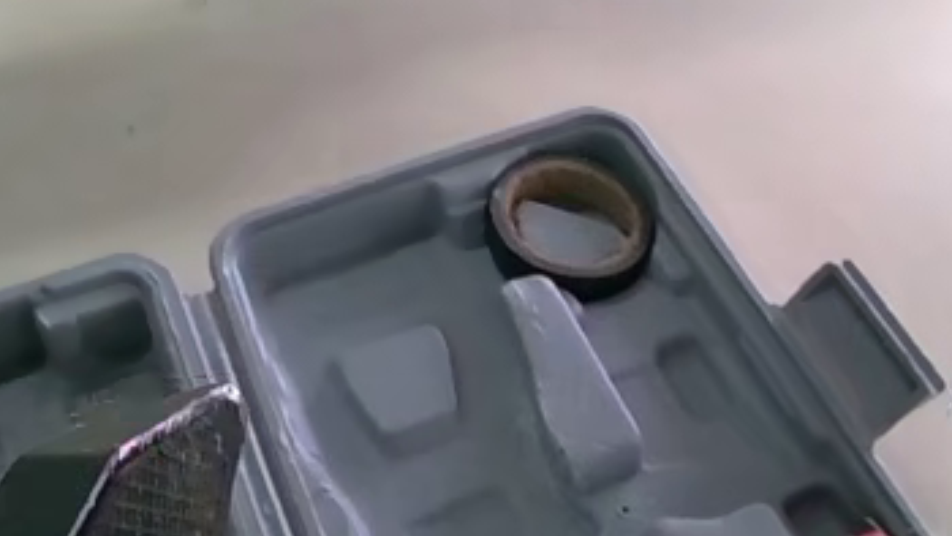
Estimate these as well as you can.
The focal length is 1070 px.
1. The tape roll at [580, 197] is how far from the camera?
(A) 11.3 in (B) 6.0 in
(A) 11.3 in
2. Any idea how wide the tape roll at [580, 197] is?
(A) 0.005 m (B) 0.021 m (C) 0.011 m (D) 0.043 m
(D) 0.043 m
